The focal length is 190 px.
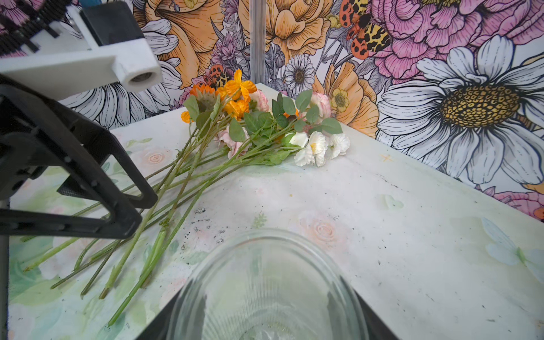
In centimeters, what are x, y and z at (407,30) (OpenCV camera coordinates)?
(29.4, -29.4, 39.9)

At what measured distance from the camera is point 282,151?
42.3 centimetres

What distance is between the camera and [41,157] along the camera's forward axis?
91 millimetres

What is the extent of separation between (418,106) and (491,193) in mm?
230

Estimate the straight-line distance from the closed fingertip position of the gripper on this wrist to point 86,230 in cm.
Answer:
10.1

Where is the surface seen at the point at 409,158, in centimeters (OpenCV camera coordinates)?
(34.5, -4.8, 46.0)

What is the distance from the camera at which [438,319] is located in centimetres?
24.2

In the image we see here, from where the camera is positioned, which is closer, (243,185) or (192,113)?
(243,185)

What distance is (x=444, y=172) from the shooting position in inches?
17.84

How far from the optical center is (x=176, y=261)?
27.8cm

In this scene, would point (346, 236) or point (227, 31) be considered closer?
point (346, 236)

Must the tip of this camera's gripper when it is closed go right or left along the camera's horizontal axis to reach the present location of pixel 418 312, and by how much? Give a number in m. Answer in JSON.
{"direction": "right", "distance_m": 0.199}

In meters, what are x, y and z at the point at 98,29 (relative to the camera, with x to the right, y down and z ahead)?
(-0.111, -0.094, 0.126)

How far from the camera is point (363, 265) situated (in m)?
0.284

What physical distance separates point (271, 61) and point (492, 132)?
0.633 meters

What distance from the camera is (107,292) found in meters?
0.247

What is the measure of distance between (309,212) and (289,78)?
519 mm

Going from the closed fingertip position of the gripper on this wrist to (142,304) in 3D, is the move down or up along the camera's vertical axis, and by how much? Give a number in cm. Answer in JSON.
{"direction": "down", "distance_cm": 9.7}

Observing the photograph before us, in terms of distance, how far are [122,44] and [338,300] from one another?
0.640 ft

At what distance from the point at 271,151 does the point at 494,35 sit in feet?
1.384

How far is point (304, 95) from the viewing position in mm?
419

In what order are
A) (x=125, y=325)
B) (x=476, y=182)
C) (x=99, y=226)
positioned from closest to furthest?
(x=99, y=226) < (x=125, y=325) < (x=476, y=182)

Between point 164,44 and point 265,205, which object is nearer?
point 265,205

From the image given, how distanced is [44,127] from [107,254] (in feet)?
0.867

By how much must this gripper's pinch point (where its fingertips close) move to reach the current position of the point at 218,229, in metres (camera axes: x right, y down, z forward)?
(-0.079, 0.026, 0.221)

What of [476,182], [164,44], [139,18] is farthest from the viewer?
[164,44]

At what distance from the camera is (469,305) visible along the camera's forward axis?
0.832 feet
